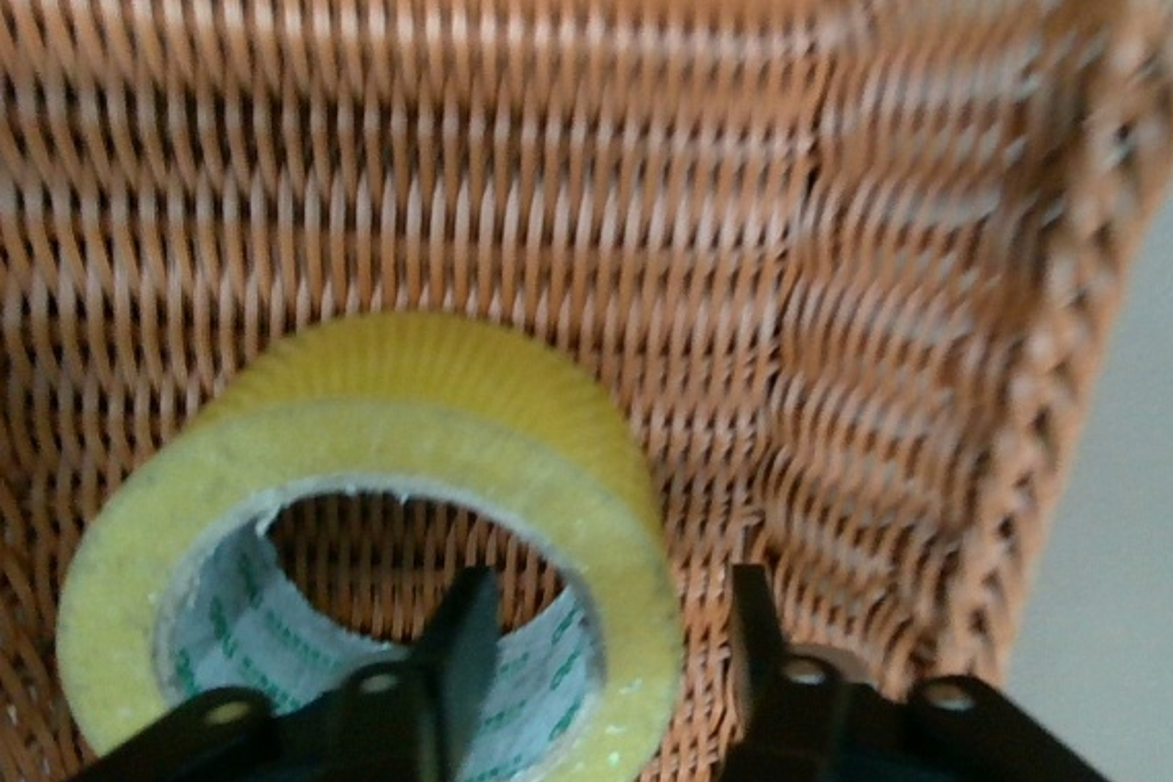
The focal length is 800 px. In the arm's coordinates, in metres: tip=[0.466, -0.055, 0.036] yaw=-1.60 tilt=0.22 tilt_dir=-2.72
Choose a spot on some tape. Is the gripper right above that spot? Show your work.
Tape: at (437, 406)
Going straight down, the gripper lands at: (611, 605)
Gap right in the image ≈ -0.029 m
Gap up in the image ≈ 0.051 m
Image right, in the arm's axes = (cos(yaw), sin(yaw)) = (cos(-1.60), sin(-1.60)) = (-0.029, -1.000)
Image up, in the arm's axes = (-sin(yaw), cos(yaw)) = (1.000, -0.029)
Move = gap right × image right + gap up × image up = -0.029 × (-0.029, -1.000) + 0.051 × (1.000, -0.029) = (0.052, 0.028) m
Target = tip + move = (0.466, -0.055) + (0.052, 0.028) = (0.518, -0.027) m
Length of the move = √(0.052² + 0.028²) = 0.059 m
Lined up (within 0.02 m)? 0.059 ≥ 0.02, so no
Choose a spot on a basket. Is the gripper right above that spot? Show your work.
Basket: at (793, 118)
Going straight down, the gripper lands at: (611, 605)
Gap right in the image ≈ 0.042 m
Gap up in the image ≈ 0.094 m
Image right, in the arm's axes = (cos(yaw), sin(yaw)) = (cos(-1.60), sin(-1.60)) = (-0.029, -1.000)
Image up, in the arm's axes = (-sin(yaw), cos(yaw)) = (1.000, -0.029)
Move = gap right × image right + gap up × image up = 0.042 × (-0.029, -1.000) + 0.094 × (1.000, -0.029) = (0.093, -0.045) m
Target = tip + move = (0.466, -0.055) + (0.093, -0.045) = (0.559, -0.100) m
Length of the move = √(0.093² + (-0.045)²) = 0.103 m
Lined up (within 0.02 m)? 0.103 ≥ 0.02, so no
